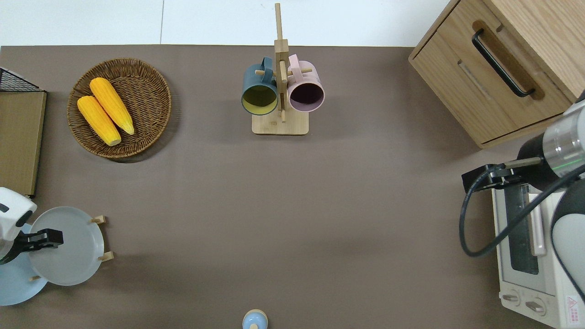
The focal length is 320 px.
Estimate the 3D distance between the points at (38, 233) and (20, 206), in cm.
13.4
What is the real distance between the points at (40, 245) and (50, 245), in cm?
2.0
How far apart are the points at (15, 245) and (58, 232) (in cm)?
9.4
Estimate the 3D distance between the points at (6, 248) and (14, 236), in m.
0.022
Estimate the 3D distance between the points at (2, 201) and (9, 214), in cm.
2.7
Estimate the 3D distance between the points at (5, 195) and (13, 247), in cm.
9.3
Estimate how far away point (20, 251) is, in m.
0.575
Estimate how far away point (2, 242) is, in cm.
50.4
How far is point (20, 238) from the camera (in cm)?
57.2
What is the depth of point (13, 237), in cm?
52.5
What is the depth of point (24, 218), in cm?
54.1
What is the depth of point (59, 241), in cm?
64.6
